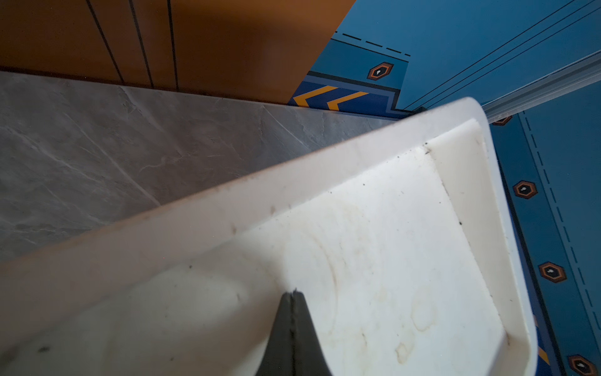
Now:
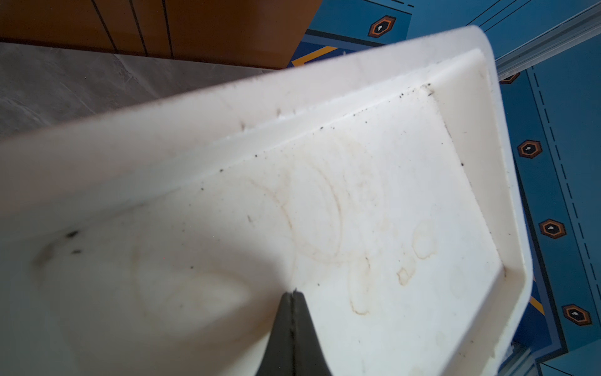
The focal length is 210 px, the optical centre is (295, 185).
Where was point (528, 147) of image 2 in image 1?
[523, 187]
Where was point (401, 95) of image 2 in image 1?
[399, 156]
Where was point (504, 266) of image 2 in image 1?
[507, 333]
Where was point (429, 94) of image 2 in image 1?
[426, 152]
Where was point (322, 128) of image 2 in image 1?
[319, 195]
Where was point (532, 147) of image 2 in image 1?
[527, 187]
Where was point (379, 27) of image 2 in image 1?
[378, 72]
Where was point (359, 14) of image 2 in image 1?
[359, 60]
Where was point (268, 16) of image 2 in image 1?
[272, 58]
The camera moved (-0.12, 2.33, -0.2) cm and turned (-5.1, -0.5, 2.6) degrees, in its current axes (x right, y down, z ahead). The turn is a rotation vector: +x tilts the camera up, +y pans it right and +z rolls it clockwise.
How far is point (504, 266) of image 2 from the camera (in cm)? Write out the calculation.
Same point in image 1: (507, 333)
Lens distortion: small, but non-square pixels can throw off triangulation
Estimated depth ≈ 17.2 cm
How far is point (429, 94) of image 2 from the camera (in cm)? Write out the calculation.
Same point in image 1: (426, 152)
Lens distortion: small
With the camera's turn undone = (426, 152) rotated by (5.1, 0.5, -2.6) degrees = (429, 126)
Parallax in y = 126 - 94 = 32 px
Pixels from centre = 126 - 185 = -59 px
Depth = (focal length · move down - pixels from centre · move ahead) / parallax = (210 · 2.33 - (-59) · (-0.2)) / 32 = (489.3 - 11.8) / 32 = 477.5 / 32 = 14.9 cm
